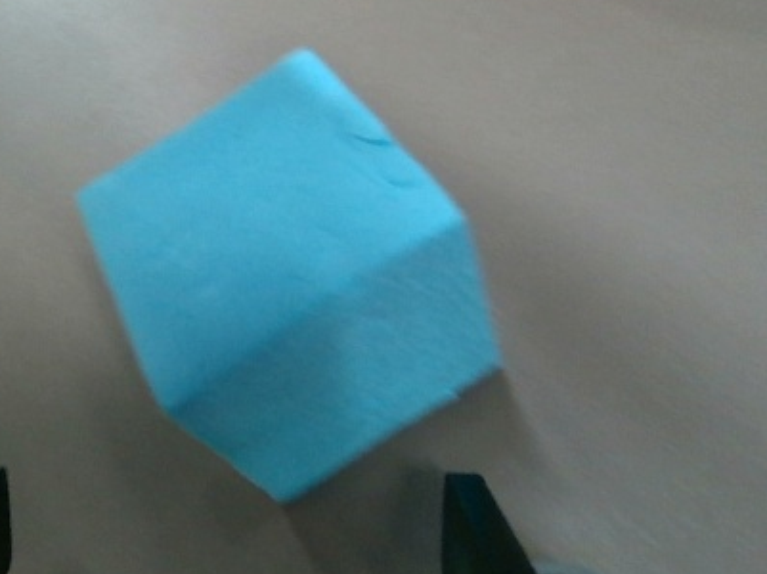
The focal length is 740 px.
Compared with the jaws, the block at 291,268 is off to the right.
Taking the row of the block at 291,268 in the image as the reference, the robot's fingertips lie below it.
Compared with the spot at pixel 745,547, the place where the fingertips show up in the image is higher.
